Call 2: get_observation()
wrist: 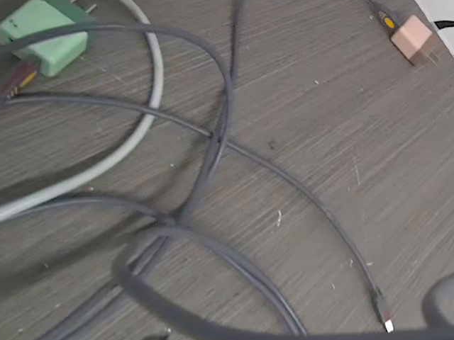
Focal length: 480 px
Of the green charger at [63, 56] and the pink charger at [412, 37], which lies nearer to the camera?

the green charger

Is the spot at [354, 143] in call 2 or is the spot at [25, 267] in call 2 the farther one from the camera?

the spot at [354, 143] in call 2

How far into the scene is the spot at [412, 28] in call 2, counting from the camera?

0.519 meters

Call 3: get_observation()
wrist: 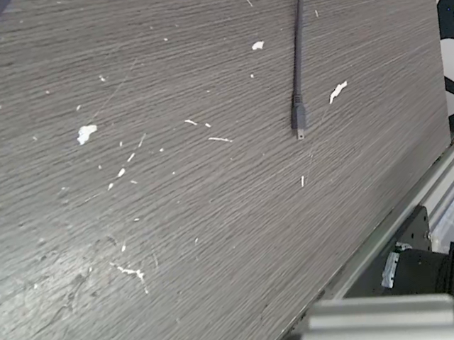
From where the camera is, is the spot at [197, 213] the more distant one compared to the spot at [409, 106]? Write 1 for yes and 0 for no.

0

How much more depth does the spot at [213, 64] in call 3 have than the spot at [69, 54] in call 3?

0.065 meters

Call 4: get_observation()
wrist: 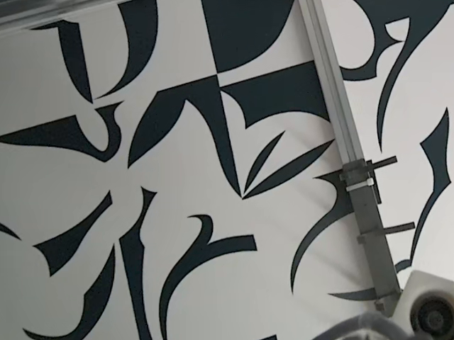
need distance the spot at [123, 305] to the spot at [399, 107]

0.431 meters

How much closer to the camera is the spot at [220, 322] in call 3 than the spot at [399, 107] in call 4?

0.260 meters

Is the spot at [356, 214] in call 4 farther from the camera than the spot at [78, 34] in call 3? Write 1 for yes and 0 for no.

1

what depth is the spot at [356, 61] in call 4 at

0.632 meters

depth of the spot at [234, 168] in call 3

0.353 meters

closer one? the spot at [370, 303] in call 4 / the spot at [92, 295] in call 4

the spot at [370, 303] in call 4

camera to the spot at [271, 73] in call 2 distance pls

0.457 meters

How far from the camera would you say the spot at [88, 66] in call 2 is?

0.402 meters

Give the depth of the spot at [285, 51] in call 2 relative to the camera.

0.473 meters

